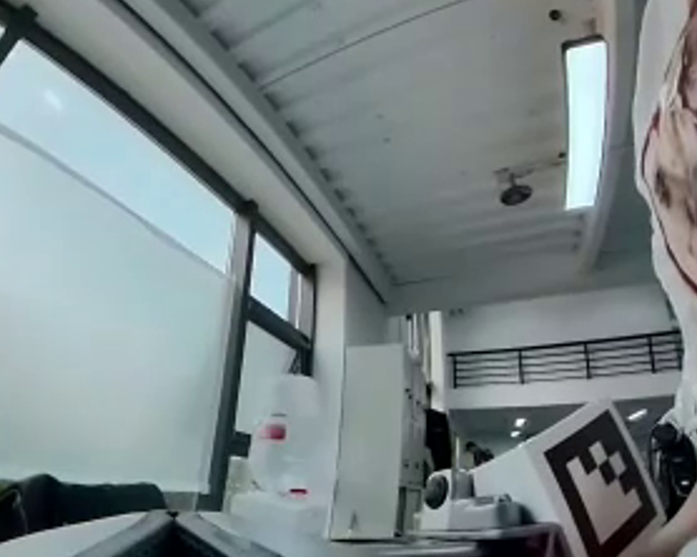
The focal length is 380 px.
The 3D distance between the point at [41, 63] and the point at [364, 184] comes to 222cm.
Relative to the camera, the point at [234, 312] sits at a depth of 212cm.
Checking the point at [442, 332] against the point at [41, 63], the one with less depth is the point at [41, 63].
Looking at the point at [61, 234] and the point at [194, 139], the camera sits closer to the point at [61, 234].
